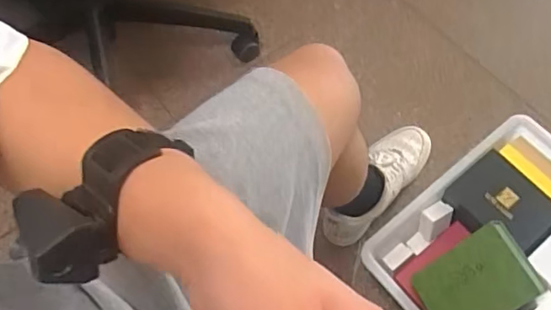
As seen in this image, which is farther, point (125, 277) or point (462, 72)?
point (462, 72)

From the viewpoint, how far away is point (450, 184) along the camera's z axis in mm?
983

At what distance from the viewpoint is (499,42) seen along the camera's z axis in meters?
1.287

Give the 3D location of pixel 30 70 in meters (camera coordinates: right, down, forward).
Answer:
(-0.152, -0.054, 0.366)

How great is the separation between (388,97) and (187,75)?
477 millimetres

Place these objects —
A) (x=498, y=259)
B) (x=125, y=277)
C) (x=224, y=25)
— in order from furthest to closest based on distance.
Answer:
(x=224, y=25), (x=498, y=259), (x=125, y=277)

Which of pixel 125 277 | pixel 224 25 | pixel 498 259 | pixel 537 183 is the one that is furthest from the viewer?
pixel 224 25

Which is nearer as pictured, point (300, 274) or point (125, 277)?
point (300, 274)

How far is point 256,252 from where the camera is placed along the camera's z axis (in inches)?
10.19

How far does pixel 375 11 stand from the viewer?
1294 millimetres

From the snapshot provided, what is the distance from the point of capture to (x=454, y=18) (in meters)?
1.334

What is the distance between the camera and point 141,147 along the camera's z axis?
1.053 feet

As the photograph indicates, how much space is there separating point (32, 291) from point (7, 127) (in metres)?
0.149

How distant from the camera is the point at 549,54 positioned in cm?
124.8

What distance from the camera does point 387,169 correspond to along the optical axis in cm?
101.3

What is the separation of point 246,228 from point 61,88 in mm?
174

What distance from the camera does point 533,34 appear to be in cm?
128.8

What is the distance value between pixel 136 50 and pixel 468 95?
761 mm

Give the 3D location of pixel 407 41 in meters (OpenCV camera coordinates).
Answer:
(0.318, -0.273, 1.296)

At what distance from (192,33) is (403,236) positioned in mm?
652

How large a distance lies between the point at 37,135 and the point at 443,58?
1.078m

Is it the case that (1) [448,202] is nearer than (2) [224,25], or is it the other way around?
(1) [448,202]

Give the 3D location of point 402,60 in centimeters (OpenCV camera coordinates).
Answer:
(30.0, -22.4, 127.4)
